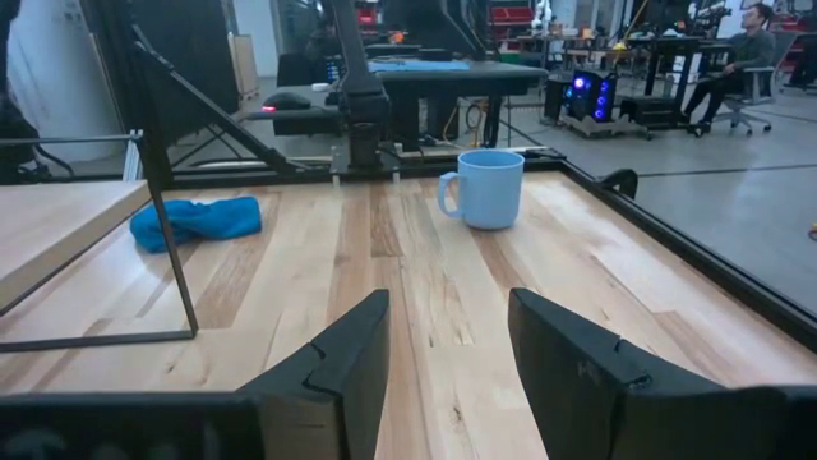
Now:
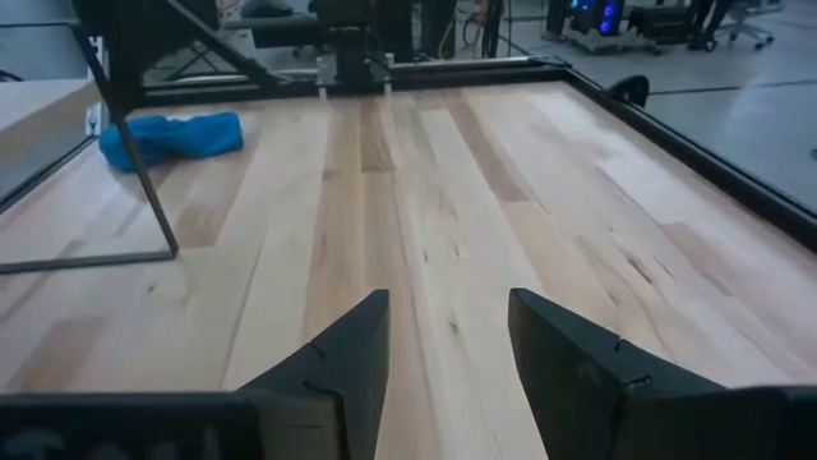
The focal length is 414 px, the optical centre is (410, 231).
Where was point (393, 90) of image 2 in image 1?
[401, 178]
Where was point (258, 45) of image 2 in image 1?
[277, 133]
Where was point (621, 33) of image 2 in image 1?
[613, 120]
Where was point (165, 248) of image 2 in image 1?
[186, 328]
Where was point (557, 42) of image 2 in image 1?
[554, 127]
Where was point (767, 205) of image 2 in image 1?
[752, 295]
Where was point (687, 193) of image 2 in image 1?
[677, 282]
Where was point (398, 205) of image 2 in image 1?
[405, 289]
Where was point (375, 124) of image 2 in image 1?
[384, 210]
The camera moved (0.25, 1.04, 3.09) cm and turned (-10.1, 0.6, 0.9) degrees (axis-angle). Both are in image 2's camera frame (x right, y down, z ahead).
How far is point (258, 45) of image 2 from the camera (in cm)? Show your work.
Match in image 1: (277, 133)
Lens distortion: small
With the camera's turn undone = (277, 133) rotated by (10.1, -0.6, -0.9) degrees = (262, 54)
Disparity in y = 54 − 45 = 9 px, too small to triangulate
Depth by eye ≈ 96.8 cm
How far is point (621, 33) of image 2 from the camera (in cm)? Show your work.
Match in image 1: (613, 120)
Lens distortion: small
With the camera's turn undone = (613, 120) rotated by (10.1, -0.6, -0.9) degrees = (619, 34)
Disparity in x = 619 − 621 = -2 px, too small to triangulate
Depth by eye ≈ 437.5 cm
